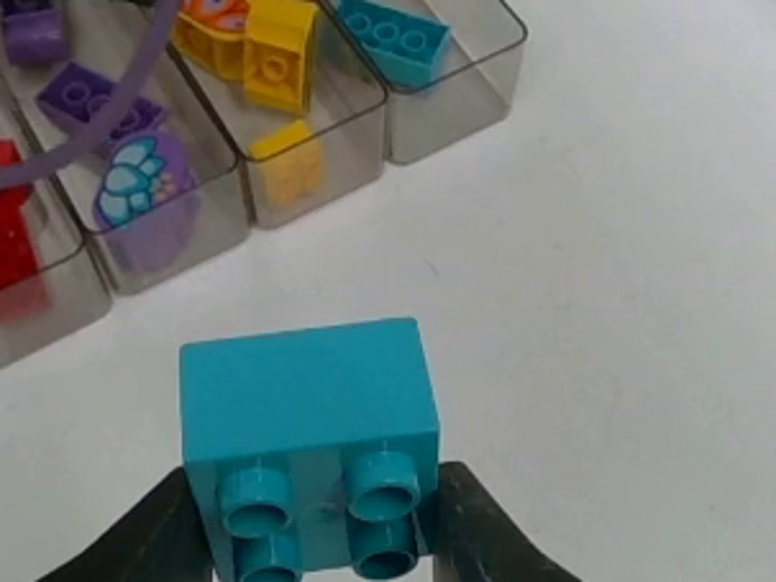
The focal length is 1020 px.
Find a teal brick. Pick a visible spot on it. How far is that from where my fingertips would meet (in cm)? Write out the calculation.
Where the fingertips would meet: at (325, 487), depth: about 14.9 cm
Teal brick: at (306, 432), depth: about 12.6 cm
Ahead = object depth - fingertip depth = 12.6 - 14.9 = -2.3 cm
Right of the fingertips: about -0.2 cm
Down from the fingertips: about -1.0 cm
Straight-line distance = sqrt(ahead^2 + right^2 + down^2) = sqrt((-2.3)^2 + (-0.2)^2 + (-1.0)^2) = 2.5 cm
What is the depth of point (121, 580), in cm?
9.9
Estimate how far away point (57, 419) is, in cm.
47.1
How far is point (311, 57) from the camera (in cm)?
52.0
